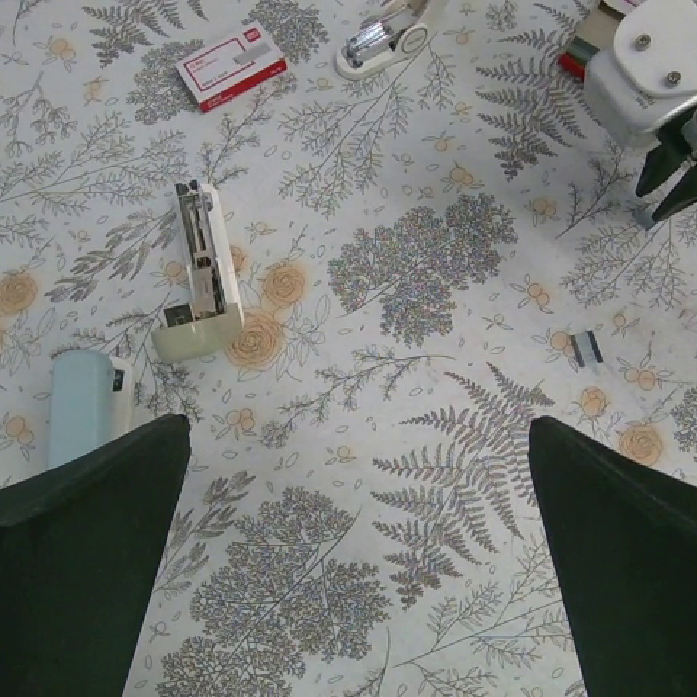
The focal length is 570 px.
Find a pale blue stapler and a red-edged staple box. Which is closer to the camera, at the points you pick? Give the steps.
Pale blue stapler: at (93, 384), depth ≈ 31.2 cm
Red-edged staple box: at (241, 58), depth ≈ 38.9 cm
Compare the depths: 31.2 < 38.9
Closer to the camera: pale blue stapler
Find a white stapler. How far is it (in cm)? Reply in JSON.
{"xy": [392, 35], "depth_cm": 39.0}
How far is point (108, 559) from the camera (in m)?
0.105
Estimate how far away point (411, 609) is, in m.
0.333
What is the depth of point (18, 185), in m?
0.382
